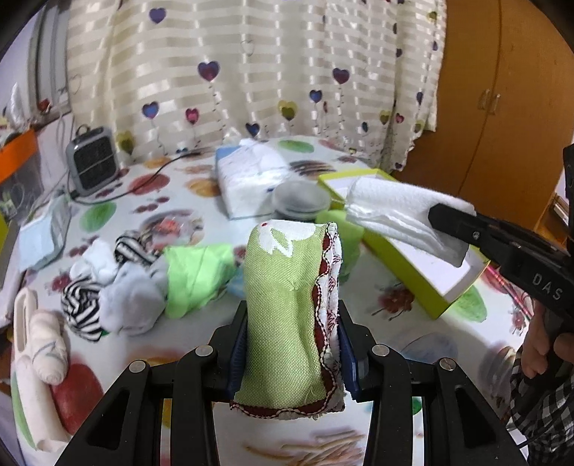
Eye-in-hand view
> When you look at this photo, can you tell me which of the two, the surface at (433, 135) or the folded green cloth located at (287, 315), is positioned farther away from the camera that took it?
surface at (433, 135)
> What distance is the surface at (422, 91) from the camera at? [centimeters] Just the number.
72.0
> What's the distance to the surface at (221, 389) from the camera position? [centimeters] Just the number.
6.1
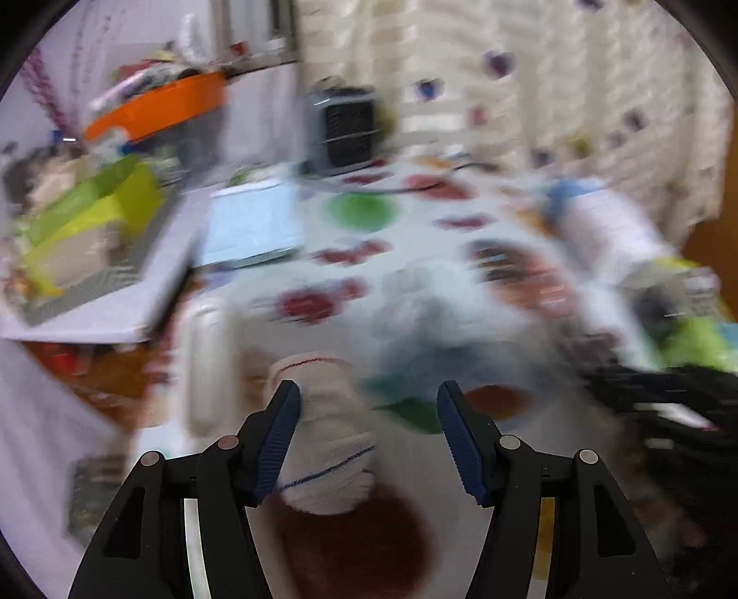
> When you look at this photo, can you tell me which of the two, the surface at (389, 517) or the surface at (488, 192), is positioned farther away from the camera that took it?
surface at (488, 192)
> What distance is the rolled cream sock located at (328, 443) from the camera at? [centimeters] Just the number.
11.2
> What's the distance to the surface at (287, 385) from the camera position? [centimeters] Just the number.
11.0
